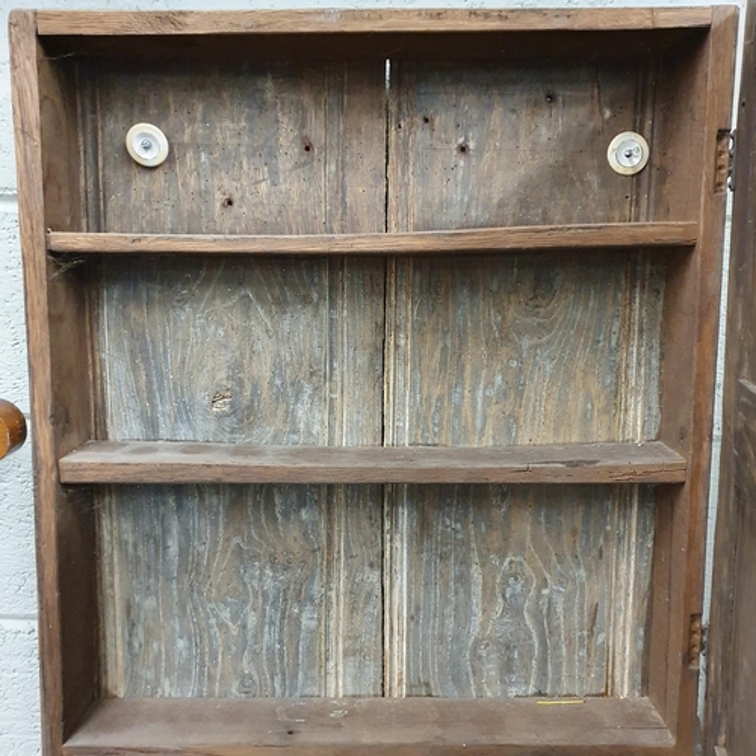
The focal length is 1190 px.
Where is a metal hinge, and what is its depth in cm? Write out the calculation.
Pixel: (732, 159)
Edge pixels: (731, 191), (734, 129)
Size in the image = √((734 - 731)² + (191 - 129)²) = 62 px
Actual size ≈ 4.5 cm
Depth = focal length × actual size / size in the image = 1190 × 4.5 / 62 = 86.4 cm
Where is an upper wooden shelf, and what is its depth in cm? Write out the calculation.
Pixel: (392, 241)
Edge pixels: (47, 245), (696, 236)
Size in the image = √((696 - 47)² + (245 - 236)²) = 649 px
Actual size ≈ 47.4 cm
Depth = focal length × actual size / size in the image = 1190 × 47.4 / 649 = 86.9 cm
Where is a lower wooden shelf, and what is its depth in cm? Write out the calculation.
Pixel: (368, 464)
Edge pixels: (59, 464), (685, 464)
Size in the image = 685 - 59 = 626 px
Actual size ≈ 47.3 cm
Depth = focal length × actual size / size in the image = 1190 × 47.3 / 626 = 89.9 cm
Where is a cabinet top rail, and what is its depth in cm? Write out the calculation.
Pixel: (368, 21)
Edge pixels: (37, 21), (708, 17)
Size in the image = √((708 - 37)² + (21 - 17)²) = 671 px
Actual size ≈ 48.1 cm
Depth = focal length × actual size / size in the image = 1190 × 48.1 / 671 = 85.3 cm
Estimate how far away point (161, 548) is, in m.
0.977
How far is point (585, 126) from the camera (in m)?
0.937
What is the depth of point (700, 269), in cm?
87.4
